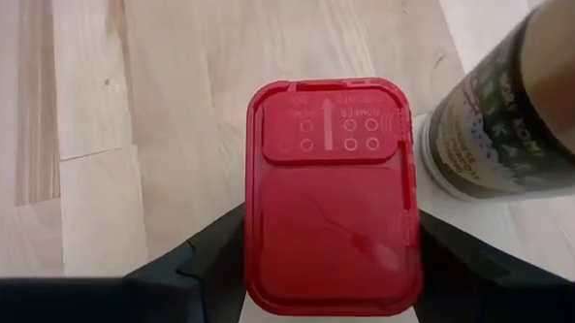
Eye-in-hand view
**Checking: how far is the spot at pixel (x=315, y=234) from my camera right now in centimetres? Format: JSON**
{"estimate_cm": 8}

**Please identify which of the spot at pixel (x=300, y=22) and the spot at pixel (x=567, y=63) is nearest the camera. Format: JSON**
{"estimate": "spot at pixel (x=567, y=63)"}

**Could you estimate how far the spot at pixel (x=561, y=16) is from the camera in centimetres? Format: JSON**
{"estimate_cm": 7}

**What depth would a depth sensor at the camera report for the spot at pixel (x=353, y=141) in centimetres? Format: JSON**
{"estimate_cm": 8}

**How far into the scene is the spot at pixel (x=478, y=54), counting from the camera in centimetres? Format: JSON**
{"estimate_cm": 17}

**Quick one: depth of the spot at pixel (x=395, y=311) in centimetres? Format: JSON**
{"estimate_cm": 8}

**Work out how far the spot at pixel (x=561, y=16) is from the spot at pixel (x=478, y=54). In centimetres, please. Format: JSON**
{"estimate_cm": 12}

